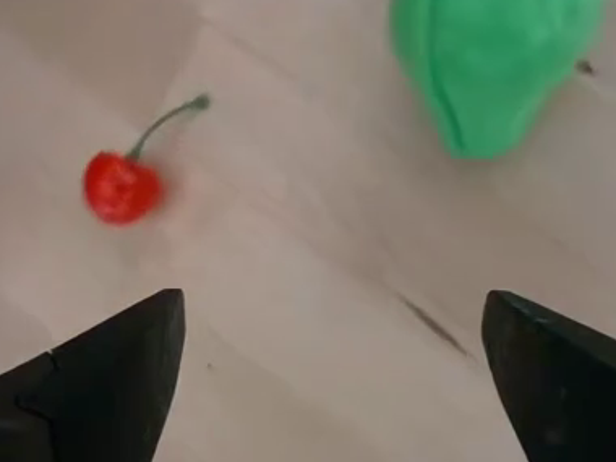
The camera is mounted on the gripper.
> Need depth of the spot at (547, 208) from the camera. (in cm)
The z-distance from the camera to the spot at (547, 208) is 15.5 centimetres.
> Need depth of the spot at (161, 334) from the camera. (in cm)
The z-distance from the camera to the spot at (161, 334) is 8.9 centimetres.
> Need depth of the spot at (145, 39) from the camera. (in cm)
The z-distance from the camera to the spot at (145, 39) is 18.7 centimetres.
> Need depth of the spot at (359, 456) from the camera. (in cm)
The z-distance from the camera to the spot at (359, 456) is 17.8 centimetres.
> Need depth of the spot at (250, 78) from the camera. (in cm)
The z-distance from the camera to the spot at (250, 78) is 17.7 centimetres.
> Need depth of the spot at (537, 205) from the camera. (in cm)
The z-distance from the camera to the spot at (537, 205) is 15.6 centimetres.
